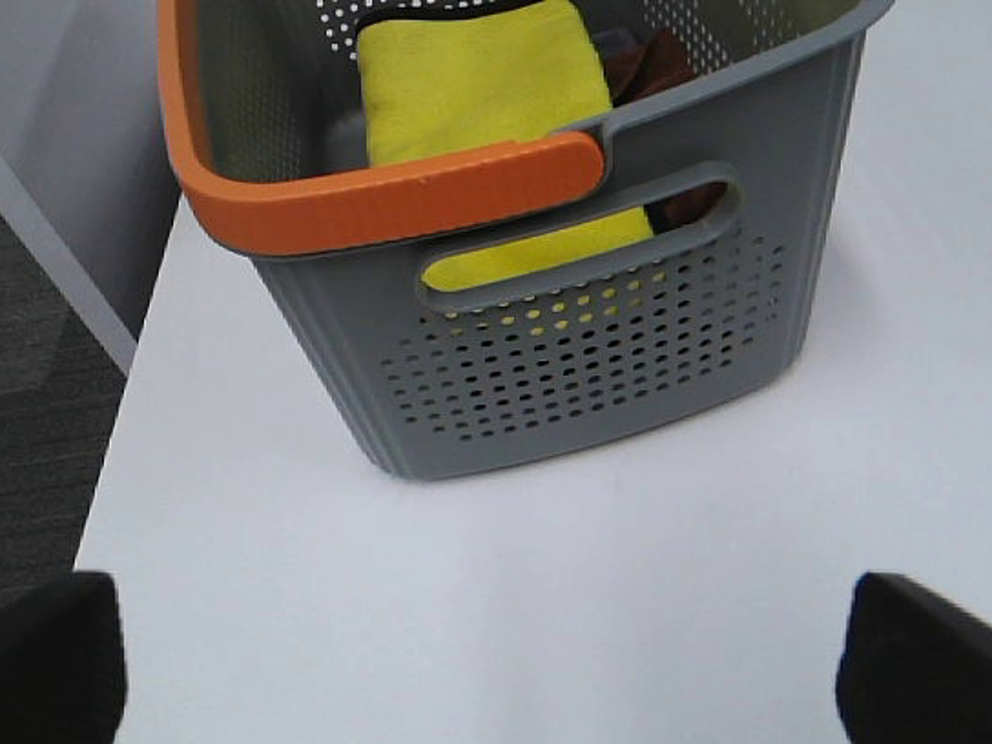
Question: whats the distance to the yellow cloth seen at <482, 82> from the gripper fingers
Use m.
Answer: Something like 0.434 metres.

